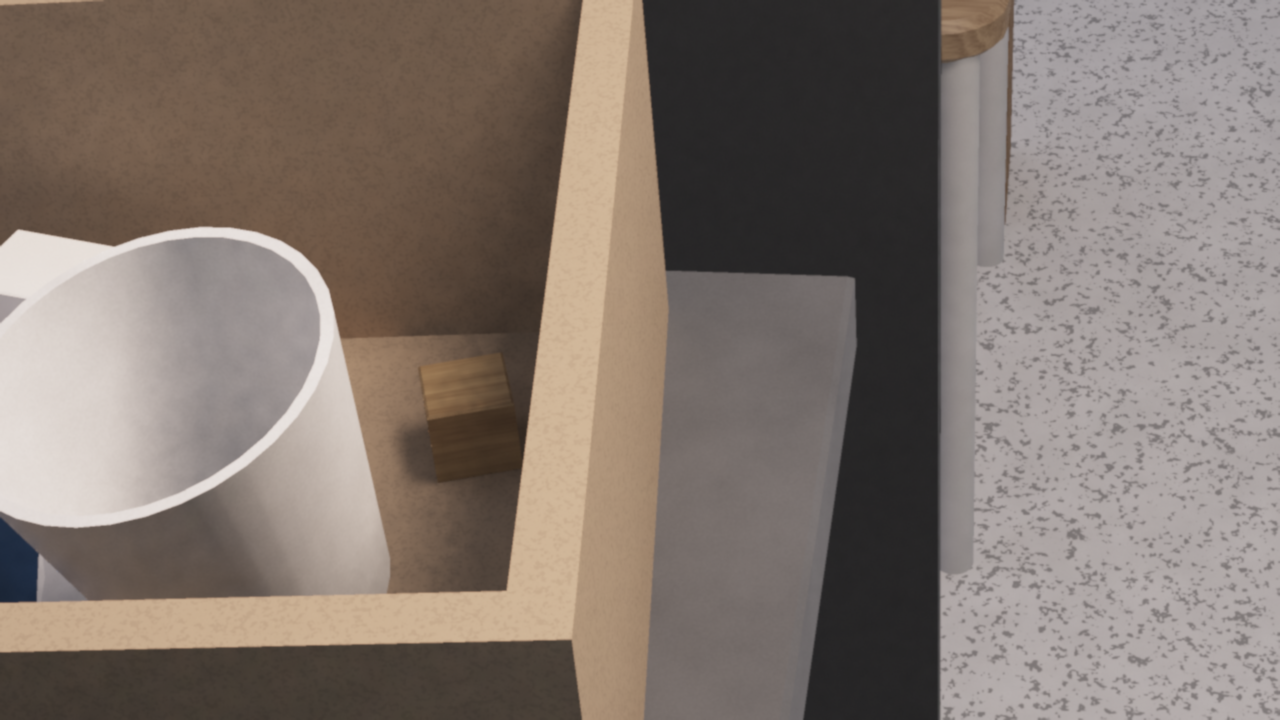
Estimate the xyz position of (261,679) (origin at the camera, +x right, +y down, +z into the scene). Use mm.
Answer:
(-71, 60, 449)

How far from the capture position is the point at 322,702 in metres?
0.45

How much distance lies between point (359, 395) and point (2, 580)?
14.7 centimetres

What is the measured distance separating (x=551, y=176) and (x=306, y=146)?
69mm

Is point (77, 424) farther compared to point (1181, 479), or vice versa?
point (1181, 479)

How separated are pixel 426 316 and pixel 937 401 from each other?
41.3 centimetres

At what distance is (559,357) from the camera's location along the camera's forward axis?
50.5 cm

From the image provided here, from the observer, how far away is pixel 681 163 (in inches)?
39.77

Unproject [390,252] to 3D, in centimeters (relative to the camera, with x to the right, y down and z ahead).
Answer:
(-7.2, -3.1, 69.2)

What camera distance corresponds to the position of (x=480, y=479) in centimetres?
65.6

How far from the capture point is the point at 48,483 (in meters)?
0.55

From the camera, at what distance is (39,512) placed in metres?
0.50

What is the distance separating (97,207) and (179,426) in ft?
0.43

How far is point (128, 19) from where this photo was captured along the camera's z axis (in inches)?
25.49

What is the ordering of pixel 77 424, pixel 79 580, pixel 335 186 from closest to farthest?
pixel 79 580 < pixel 77 424 < pixel 335 186

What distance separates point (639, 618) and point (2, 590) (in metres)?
0.15

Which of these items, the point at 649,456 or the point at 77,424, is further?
the point at 649,456

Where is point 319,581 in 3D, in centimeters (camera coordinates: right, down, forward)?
(-7.2, 4.9, 53.4)

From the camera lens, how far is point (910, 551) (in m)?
1.13

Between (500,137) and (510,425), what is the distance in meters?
0.08

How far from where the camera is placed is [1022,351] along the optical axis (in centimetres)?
193.5

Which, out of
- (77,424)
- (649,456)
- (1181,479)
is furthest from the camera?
(1181,479)
